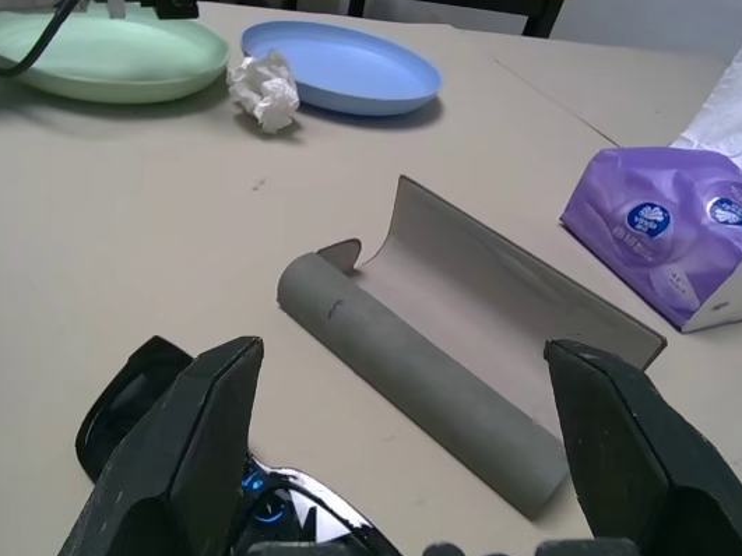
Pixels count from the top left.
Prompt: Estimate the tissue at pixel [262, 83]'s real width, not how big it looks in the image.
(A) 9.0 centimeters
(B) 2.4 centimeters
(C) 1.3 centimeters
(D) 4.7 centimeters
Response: D

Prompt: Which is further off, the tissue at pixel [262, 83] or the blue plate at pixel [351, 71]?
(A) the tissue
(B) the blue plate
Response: B

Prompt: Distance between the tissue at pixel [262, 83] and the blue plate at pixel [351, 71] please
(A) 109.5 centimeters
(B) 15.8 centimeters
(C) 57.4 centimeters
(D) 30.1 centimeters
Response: B

